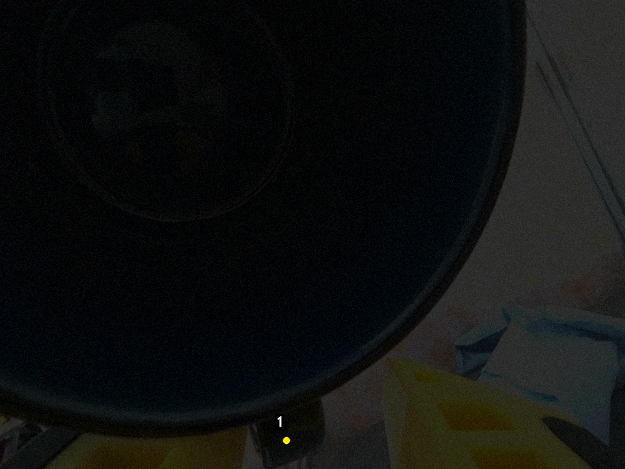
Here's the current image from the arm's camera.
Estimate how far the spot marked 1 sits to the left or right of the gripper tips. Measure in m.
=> 0.007 m to the left
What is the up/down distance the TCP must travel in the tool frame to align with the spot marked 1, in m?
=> 0.003 m down
